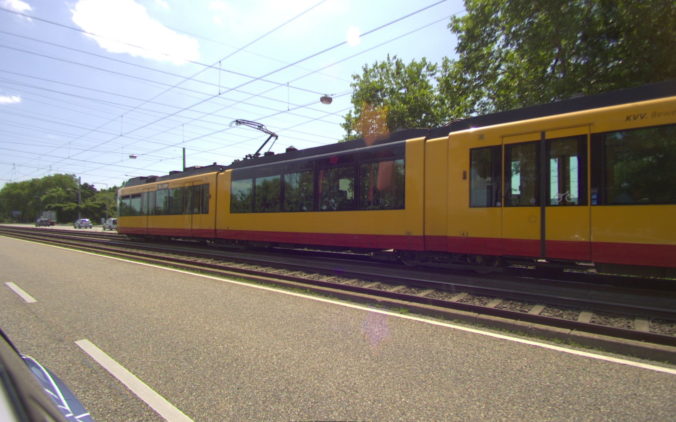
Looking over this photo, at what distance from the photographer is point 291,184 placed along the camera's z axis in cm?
1516

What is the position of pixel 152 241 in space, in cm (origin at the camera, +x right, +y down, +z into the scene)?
(-1028, 175, 2001)

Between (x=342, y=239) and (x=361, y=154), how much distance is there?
2.49m

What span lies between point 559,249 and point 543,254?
298 millimetres

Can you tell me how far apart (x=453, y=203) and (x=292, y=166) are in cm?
561

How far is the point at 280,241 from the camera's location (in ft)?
40.2

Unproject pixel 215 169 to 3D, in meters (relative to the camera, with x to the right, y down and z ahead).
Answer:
(-5.11, -1.72, 15.34)

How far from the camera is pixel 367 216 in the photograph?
9825 millimetres

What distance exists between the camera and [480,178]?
7.91 metres

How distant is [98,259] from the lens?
12.7 metres

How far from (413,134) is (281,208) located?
5.57 metres

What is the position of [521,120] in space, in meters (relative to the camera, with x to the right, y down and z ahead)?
(3.96, -1.82, 7.38)

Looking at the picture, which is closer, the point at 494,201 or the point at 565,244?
the point at 565,244

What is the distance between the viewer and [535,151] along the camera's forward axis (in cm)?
718

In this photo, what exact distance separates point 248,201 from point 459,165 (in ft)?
25.6

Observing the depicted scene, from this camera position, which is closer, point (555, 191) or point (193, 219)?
point (555, 191)

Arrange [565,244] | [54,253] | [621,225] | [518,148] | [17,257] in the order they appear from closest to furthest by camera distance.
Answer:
[621,225], [565,244], [518,148], [17,257], [54,253]

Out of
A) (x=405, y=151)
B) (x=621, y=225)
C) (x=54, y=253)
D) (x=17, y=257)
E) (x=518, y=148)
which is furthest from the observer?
(x=54, y=253)

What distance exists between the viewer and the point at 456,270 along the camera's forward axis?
8676 mm

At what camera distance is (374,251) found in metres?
10.2

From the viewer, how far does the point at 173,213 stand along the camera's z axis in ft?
58.6

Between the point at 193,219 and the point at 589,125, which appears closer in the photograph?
the point at 589,125

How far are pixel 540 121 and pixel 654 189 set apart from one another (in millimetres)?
2208
